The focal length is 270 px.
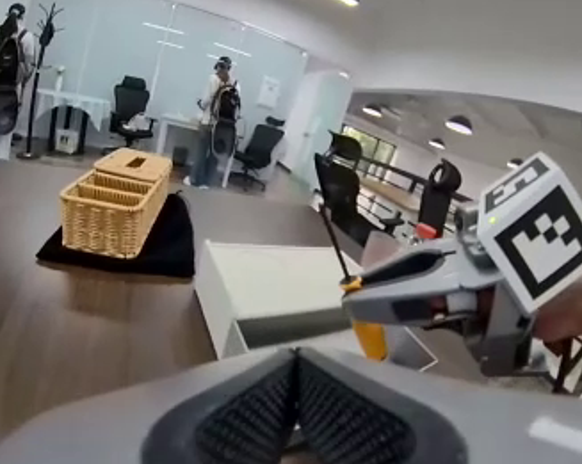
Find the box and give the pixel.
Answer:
(285, 290)

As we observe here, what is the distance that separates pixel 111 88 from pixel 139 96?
1.475 feet

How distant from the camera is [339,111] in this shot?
462.2cm

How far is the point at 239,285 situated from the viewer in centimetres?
31.2

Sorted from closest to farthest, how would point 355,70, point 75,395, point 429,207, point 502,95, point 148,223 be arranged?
point 75,395 < point 148,223 < point 429,207 < point 502,95 < point 355,70

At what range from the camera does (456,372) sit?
0.383m

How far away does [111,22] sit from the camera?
8.619 ft

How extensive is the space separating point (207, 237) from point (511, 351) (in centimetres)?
51.3

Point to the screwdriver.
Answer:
[367, 335]

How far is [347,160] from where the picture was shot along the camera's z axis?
1.689 meters

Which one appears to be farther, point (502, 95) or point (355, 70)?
point (355, 70)

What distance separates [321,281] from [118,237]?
0.312 metres

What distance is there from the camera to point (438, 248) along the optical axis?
221 mm

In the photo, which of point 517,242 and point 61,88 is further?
point 61,88

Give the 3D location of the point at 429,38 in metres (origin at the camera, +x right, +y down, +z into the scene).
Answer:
(1.902, -2.619, 2.890)

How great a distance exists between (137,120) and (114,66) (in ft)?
2.861

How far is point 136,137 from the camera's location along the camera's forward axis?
3258mm

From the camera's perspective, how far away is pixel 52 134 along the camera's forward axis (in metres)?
2.593

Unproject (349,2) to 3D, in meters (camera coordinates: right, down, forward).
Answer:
(0.740, -2.834, 2.628)
